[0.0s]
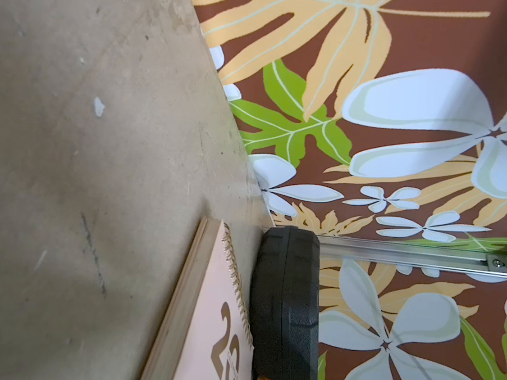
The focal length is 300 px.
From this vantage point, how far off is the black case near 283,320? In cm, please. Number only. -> 32.9
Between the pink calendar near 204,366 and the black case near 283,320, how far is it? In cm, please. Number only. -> 18.3
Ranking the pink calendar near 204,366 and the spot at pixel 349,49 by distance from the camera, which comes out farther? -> spot at pixel 349,49
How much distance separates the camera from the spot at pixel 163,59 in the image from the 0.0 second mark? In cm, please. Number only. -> 13.2
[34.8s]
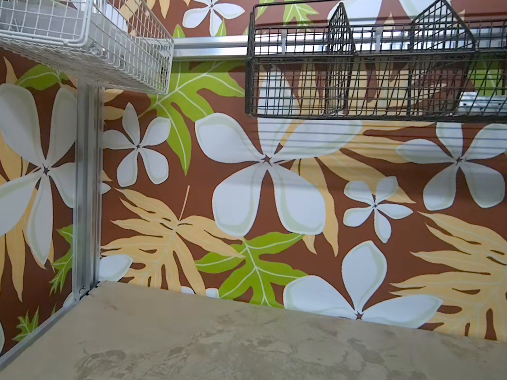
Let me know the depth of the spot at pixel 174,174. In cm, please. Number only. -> 52.5
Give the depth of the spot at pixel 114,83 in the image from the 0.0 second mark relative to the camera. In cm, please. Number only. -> 9.7
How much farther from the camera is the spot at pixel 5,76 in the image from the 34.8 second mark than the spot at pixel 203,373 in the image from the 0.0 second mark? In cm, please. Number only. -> 15.2
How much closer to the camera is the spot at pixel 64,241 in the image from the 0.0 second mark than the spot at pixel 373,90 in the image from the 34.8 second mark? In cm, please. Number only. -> 40.1
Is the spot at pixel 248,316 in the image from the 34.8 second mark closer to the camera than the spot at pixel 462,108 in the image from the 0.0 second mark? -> Nope.
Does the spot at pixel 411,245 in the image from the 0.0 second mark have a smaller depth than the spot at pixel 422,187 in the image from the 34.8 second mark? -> Nope.
